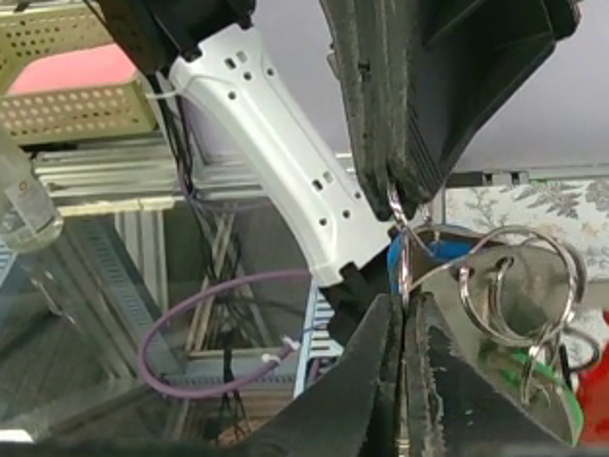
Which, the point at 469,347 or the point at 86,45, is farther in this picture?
the point at 86,45

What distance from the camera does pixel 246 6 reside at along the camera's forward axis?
543mm

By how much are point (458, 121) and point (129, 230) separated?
29.21 inches

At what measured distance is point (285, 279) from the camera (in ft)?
2.545

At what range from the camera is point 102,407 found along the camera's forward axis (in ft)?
2.321

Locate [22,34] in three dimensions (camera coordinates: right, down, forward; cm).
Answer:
(-40.4, -28.3, 116.0)

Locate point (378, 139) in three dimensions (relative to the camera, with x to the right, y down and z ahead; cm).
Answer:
(1.6, -1.9, 15.7)

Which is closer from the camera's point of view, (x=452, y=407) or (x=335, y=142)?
(x=452, y=407)

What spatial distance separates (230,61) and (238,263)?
32.2 cm

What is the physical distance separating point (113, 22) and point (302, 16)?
0.914 ft

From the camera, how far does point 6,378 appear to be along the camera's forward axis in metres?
0.758

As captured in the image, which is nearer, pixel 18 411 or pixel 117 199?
pixel 18 411

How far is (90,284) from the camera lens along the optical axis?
0.828m

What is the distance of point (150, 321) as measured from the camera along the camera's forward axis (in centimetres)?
77.1

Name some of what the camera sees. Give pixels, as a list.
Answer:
- metal ring (522, 296)

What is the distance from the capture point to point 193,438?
0.665 meters

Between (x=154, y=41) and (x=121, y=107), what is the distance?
0.460 metres

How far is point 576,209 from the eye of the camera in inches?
29.74
